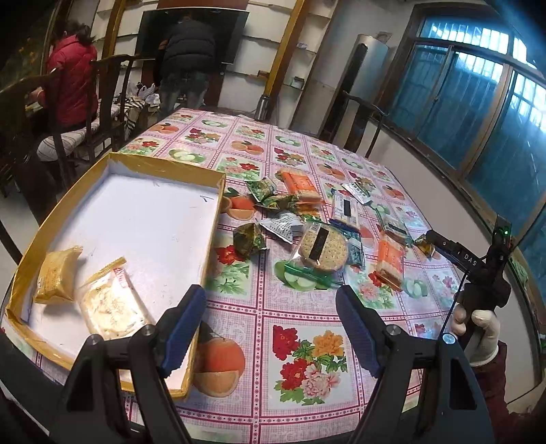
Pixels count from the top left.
[request] 10 centimeters of clearance, enough for the round cracker pack at (323, 247)?
[reply] yes
[request] Measure the straight-line distance from the round cracker pack at (323, 247) to the box at (152, 211). Roughly is fine. Reply in plain English.
[reply] Just about 25 centimeters.
[request] Find the distance between the box at (152, 211) and the camera. Roughly is fine. Reply in plain English.
[reply] Its depth is about 27 centimeters.
[request] Quick one: depth of the round cracker pack at (323, 247)? Roughly is fine. Reply in plain English.
[reply] Close to 29 centimeters.
